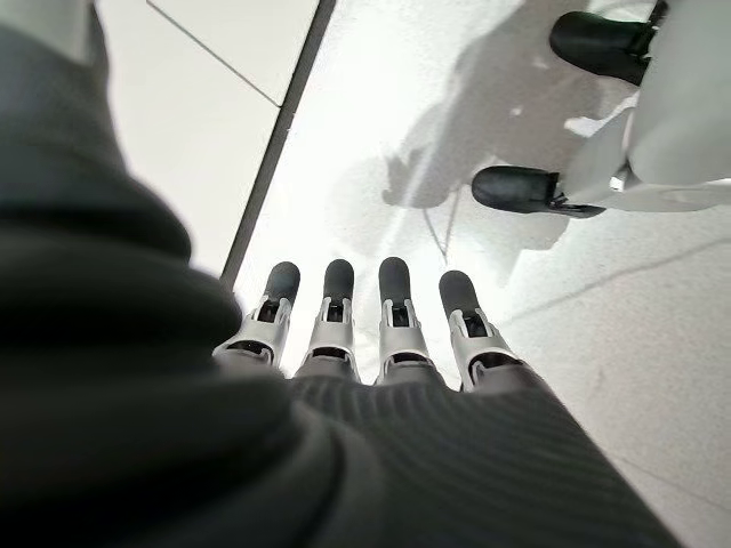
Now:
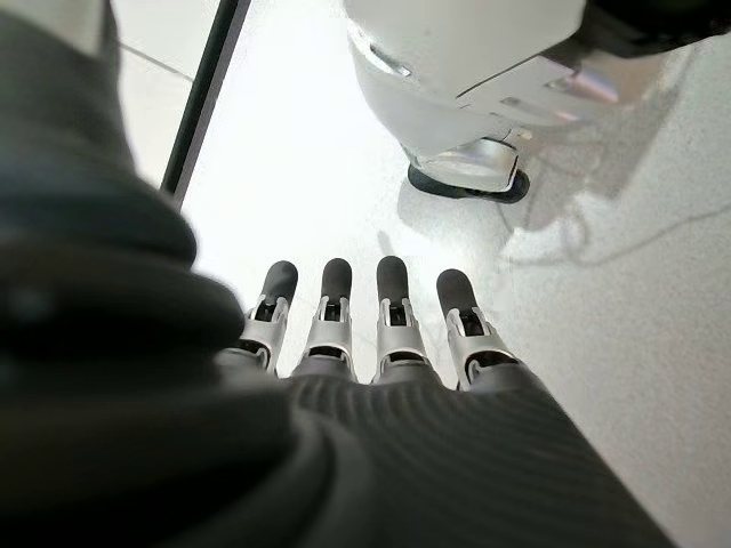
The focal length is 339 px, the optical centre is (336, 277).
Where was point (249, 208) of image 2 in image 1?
[323, 239]
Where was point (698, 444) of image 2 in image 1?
out of view
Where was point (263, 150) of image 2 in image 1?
[338, 173]
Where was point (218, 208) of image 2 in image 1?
[285, 241]
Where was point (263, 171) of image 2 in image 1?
[338, 197]
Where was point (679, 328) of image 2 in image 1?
out of view
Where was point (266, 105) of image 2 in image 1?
[341, 124]
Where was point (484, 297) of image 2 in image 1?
[623, 326]
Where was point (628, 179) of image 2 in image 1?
out of view
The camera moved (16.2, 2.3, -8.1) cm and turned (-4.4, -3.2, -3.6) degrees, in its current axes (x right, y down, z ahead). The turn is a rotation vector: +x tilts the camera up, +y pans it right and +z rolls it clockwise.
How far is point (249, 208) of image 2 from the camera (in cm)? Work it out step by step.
Same point in image 1: (323, 239)
Lens distortion: small
Without the rotation = (323, 239) rotated by (4.4, 3.2, 3.6) degrees = (345, 212)
Shift in x = 345 - 249 = 96 px
Pixels from centre = 345 - 336 = 9 px
Depth = (focal length * move right - pixels from centre * move ahead) / shift = (339 * 16.2 - 9 * (-8.1)) / 96 = (5491.8 - (-72.9)) / 96 = 5564.7 / 96 = 58.0 cm
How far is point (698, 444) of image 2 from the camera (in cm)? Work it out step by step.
Same point in image 1: out of view, so can't triangulate
Depth ~ 43.7 cm
